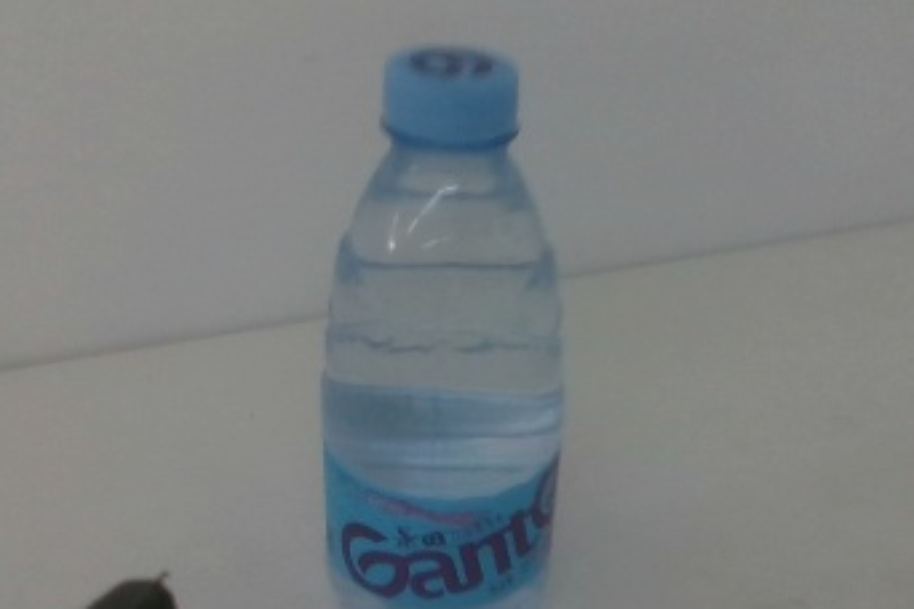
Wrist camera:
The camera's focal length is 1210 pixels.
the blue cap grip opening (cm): 3.3
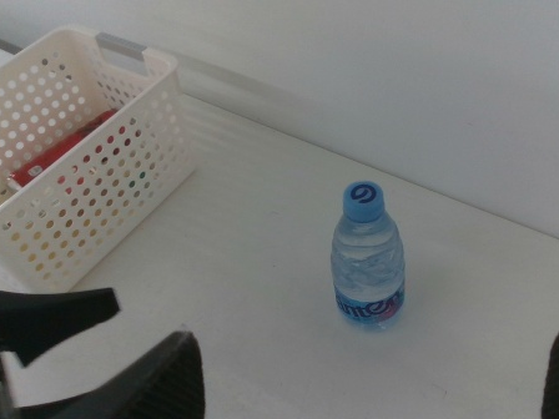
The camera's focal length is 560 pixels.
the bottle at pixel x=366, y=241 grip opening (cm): 6.0
